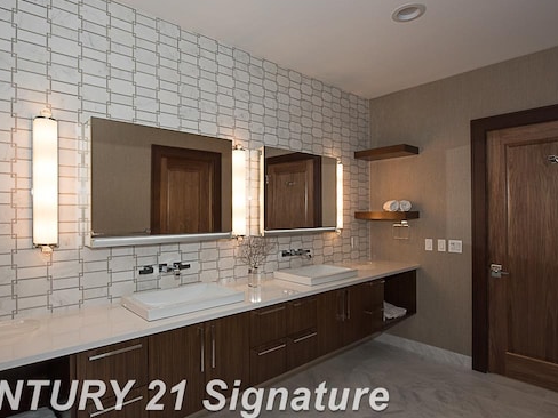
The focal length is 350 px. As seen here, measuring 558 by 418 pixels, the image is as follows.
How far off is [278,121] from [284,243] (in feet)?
3.58

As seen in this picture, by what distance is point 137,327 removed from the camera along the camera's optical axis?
67.0 inches

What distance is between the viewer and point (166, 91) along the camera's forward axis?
2.39 m

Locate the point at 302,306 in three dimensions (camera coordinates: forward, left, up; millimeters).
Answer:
(2526, -160, -696)

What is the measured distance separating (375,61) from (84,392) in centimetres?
313

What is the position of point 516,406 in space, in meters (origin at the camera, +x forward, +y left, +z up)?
(2.75, -1.75, -1.47)

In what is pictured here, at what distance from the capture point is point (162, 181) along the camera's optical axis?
7.68 ft

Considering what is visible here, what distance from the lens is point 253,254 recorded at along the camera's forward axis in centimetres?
288

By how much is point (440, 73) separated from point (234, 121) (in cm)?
205

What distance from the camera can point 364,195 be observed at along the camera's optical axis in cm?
407

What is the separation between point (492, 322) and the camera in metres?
3.29

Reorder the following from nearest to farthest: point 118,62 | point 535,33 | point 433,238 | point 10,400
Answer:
point 10,400
point 118,62
point 535,33
point 433,238

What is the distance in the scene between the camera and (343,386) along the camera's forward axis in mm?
2942

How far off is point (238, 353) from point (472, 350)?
2390 mm

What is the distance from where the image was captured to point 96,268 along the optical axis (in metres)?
2.05

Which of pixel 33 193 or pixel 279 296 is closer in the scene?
pixel 33 193

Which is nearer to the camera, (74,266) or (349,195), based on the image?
(74,266)

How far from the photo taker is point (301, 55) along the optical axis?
9.78 feet

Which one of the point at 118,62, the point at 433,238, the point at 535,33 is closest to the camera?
the point at 118,62

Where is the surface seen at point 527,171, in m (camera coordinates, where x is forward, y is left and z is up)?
(3.09, -2.04, 0.30)

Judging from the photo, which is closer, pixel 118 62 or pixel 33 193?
pixel 33 193

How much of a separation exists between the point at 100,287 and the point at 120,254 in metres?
0.23

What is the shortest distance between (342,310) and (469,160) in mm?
1851
